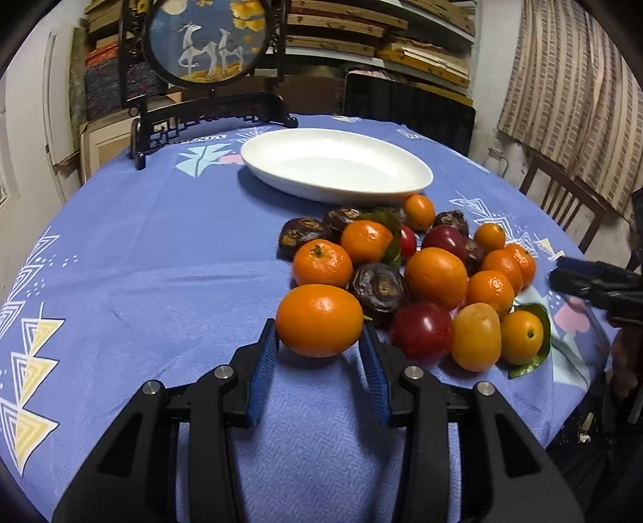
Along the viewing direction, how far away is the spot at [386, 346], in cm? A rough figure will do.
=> 9
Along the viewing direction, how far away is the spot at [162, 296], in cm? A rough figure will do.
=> 15
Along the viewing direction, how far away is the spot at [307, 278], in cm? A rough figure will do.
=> 15
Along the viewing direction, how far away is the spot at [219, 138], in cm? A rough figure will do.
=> 45
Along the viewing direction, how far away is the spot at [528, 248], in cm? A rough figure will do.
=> 25
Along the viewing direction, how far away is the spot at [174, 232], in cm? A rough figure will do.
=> 20
